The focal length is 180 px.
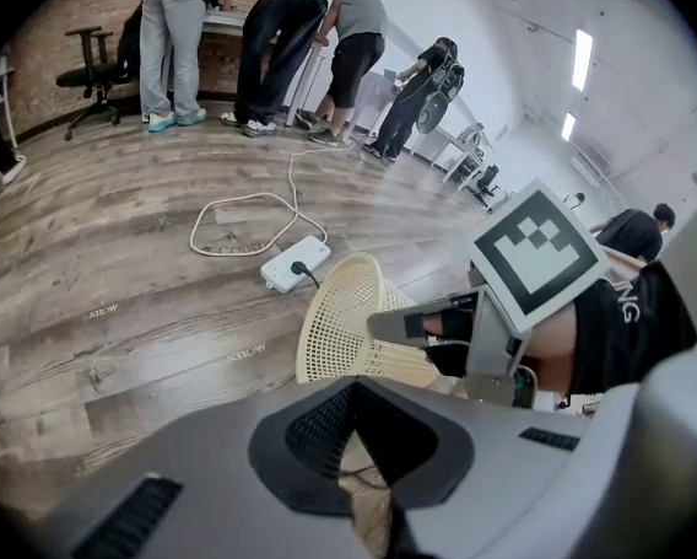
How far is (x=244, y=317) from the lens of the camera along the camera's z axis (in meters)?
0.39

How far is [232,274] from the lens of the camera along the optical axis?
1.426 ft

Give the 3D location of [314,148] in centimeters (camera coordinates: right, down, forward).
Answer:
(-25.1, -96.7, 120.7)

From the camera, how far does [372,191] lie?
113.1 centimetres

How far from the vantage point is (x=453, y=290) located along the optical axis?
86.6 centimetres

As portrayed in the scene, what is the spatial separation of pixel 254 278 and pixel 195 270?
0.15 metres

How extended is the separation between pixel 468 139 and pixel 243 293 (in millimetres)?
4066

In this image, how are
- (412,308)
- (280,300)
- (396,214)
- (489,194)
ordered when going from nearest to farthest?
1. (412,308)
2. (280,300)
3. (396,214)
4. (489,194)

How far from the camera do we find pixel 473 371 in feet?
0.30

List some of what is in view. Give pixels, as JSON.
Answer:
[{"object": "office chair", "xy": [92, 62]}, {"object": "looped cable", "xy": [237, 210]}]

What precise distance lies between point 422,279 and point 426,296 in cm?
9.5

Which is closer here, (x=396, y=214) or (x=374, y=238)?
(x=374, y=238)

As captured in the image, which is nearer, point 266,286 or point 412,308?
point 412,308

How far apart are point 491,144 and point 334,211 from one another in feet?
21.19

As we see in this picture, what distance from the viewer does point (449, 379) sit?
0.52m

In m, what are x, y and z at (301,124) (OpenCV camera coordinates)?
(-0.437, -1.420, 1.413)

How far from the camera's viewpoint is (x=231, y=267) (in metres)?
0.44

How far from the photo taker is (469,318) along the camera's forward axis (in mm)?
114
